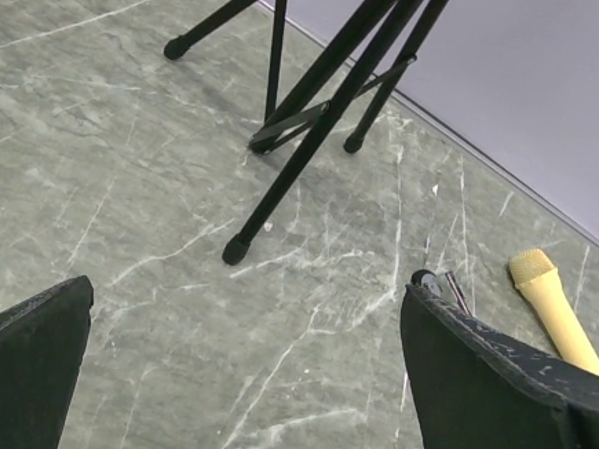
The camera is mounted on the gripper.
left or right the black bar at (238, 6):
left
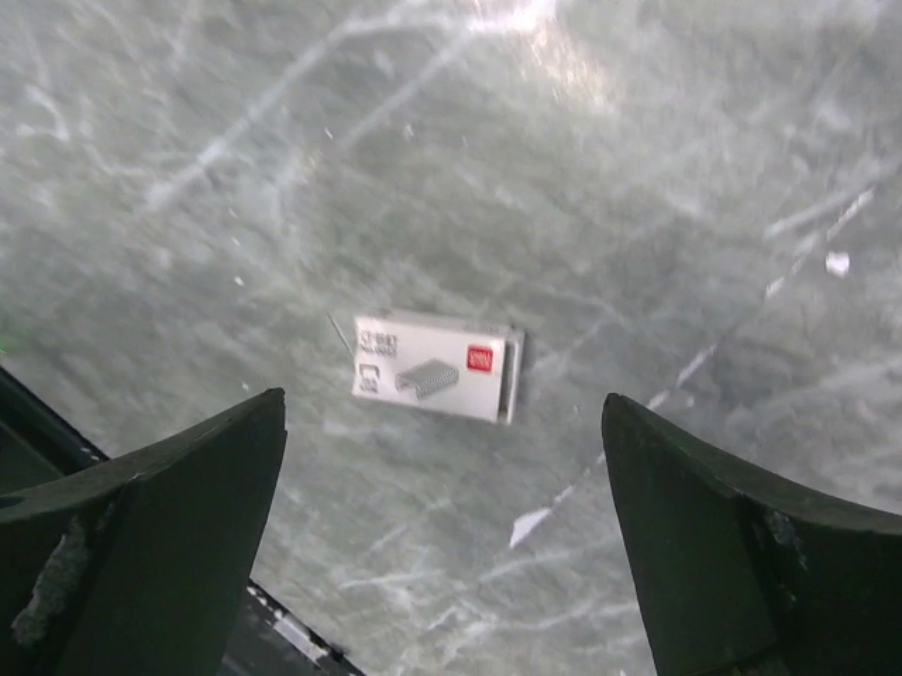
left or right the red logo at (477, 355):
right
